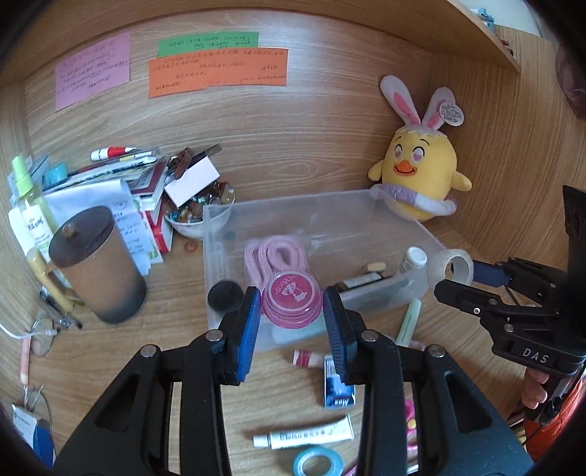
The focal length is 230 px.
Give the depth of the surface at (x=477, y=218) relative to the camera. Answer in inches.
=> 12.8 in.
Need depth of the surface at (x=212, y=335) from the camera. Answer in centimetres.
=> 7.4 cm.
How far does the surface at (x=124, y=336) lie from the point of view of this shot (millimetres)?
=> 185 mm.
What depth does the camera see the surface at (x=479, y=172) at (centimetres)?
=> 29.9 cm.
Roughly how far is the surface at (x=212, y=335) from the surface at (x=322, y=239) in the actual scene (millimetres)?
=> 275 mm.
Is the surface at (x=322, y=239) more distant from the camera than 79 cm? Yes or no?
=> No.
